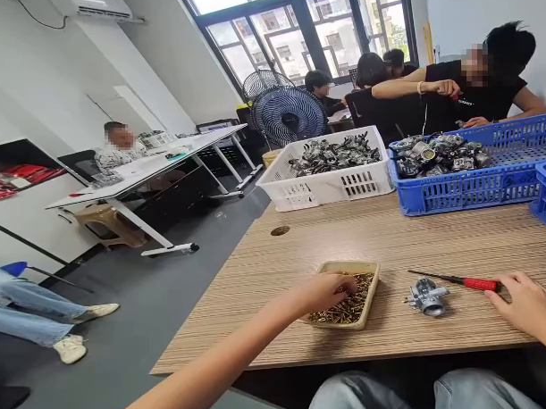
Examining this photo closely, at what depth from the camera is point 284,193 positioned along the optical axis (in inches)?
38.49

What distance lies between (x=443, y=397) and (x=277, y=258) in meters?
0.556

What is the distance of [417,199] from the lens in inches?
25.47

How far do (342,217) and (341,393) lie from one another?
1.925 ft

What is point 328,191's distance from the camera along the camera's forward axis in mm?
911

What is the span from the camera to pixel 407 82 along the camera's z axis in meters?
1.180

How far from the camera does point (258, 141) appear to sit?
4.582 meters

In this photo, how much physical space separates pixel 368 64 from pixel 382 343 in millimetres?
2118

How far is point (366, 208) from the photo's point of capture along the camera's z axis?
0.855 metres

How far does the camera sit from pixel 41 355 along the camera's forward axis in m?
2.115

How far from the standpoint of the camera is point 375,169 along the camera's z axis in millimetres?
843

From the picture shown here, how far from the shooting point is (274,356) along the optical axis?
1.411 feet

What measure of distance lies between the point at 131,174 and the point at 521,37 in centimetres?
251.2

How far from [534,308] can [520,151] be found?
833 mm

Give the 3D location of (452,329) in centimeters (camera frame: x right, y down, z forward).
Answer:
(26.0, 25.0, 34.1)

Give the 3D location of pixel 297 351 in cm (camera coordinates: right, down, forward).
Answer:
(3.3, 31.0, 42.9)

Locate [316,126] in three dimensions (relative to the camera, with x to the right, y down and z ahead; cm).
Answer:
(27.7, -63.0, 185.4)
